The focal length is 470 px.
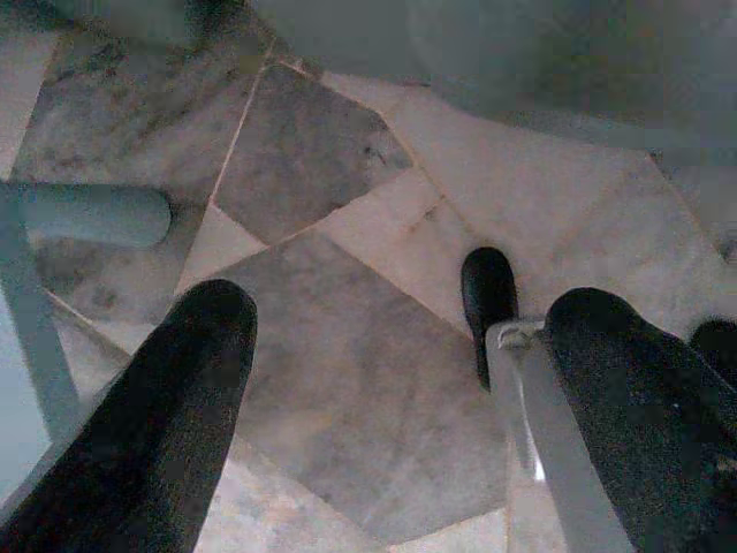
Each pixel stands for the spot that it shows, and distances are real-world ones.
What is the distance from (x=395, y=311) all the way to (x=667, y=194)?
382 millimetres

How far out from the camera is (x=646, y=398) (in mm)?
69

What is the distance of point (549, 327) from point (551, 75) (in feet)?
0.637

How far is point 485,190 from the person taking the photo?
617mm

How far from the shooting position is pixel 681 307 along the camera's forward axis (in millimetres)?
597

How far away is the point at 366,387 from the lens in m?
0.641

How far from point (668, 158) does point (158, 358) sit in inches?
26.87

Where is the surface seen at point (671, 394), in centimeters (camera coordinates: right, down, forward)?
(4.3, 1.7, 6.6)

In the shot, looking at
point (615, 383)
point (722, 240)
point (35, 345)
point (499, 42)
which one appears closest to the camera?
point (615, 383)

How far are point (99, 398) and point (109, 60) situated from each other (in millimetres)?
767

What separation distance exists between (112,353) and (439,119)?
58.0cm

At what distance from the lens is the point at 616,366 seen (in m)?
0.077

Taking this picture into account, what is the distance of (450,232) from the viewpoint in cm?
62.4

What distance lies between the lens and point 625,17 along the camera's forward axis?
20.8 cm

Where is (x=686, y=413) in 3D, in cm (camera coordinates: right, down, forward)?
(4.3, 1.9, 6.3)

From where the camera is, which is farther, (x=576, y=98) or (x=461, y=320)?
(x=461, y=320)

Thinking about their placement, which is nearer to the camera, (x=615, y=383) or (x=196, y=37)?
(x=615, y=383)

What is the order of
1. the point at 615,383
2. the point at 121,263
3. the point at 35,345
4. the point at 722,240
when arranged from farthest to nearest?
the point at 121,263 → the point at 722,240 → the point at 35,345 → the point at 615,383

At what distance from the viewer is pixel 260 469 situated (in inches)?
26.02

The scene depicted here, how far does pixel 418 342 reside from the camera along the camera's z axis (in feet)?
2.074

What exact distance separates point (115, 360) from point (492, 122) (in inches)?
25.00

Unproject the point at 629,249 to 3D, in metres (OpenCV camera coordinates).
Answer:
(0.337, -0.034, 0.601)

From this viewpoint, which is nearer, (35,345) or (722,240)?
(35,345)
